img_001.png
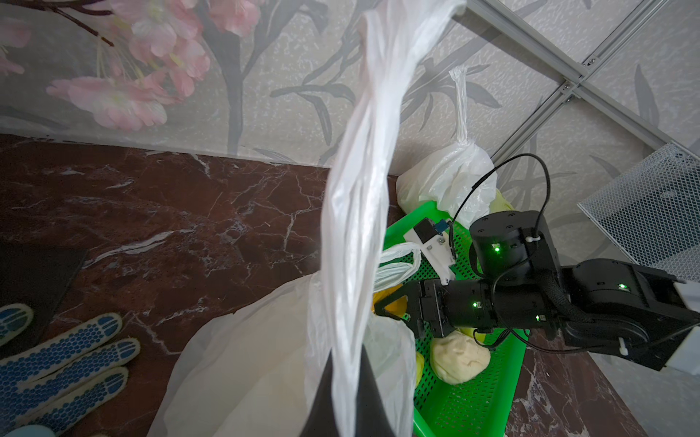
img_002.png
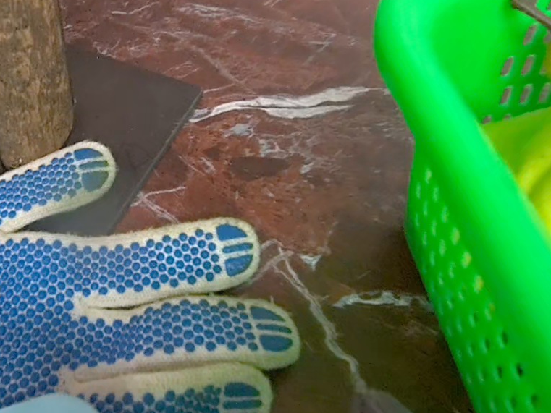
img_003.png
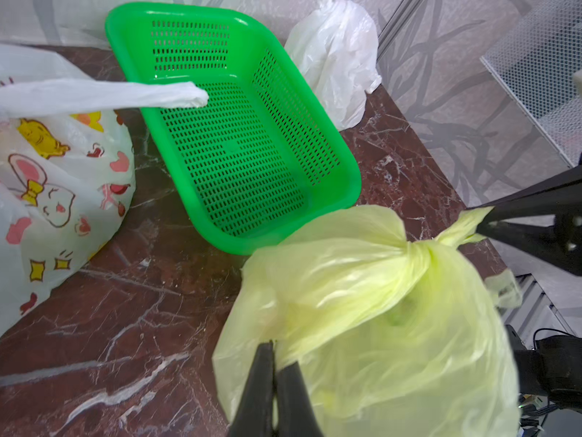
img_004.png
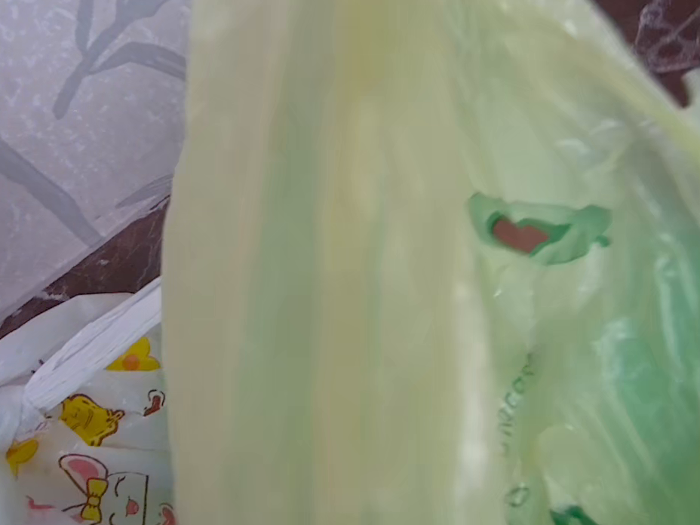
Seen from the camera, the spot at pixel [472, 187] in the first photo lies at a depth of 49.2 centimeters.
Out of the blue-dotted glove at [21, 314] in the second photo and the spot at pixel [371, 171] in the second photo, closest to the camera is the blue-dotted glove at [21, 314] in the second photo.
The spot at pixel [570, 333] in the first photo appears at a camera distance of 23.2 centimeters.
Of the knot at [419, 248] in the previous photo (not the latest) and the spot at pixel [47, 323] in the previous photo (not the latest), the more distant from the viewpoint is the spot at pixel [47, 323] in the previous photo (not the latest).
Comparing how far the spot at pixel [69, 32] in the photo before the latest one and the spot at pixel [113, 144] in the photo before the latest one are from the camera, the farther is the spot at pixel [69, 32] in the photo before the latest one.
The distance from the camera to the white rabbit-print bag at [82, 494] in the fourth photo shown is 32.1 centimeters.
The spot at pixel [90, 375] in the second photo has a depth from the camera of 16.9 centimeters.
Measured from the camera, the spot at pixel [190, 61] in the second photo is 29.2 centimeters away.
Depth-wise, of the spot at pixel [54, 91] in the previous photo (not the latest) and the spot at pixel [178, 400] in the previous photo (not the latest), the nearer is the spot at pixel [54, 91] in the previous photo (not the latest).
